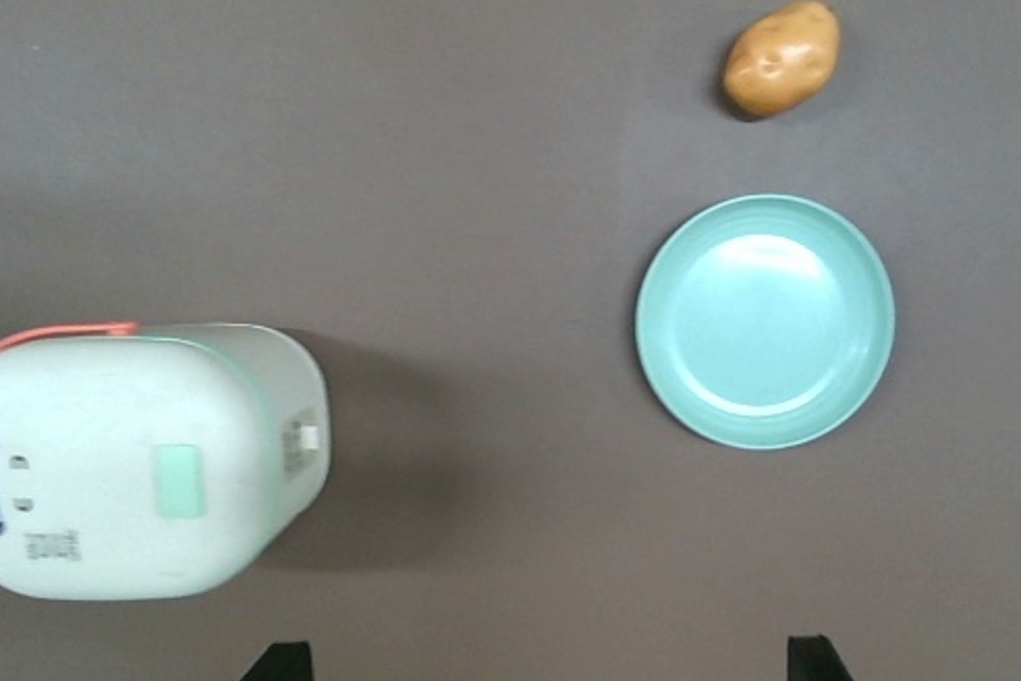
the potato measured width ... 90 millimeters
breadth of the green plate ... 198 millimeters
3D dist the green plate at [768, 302] to the pale green button at [177, 461] ... 426 millimeters
the green plate z-depth ... 630 millimeters
camera depth of the potato ... 567 millimeters
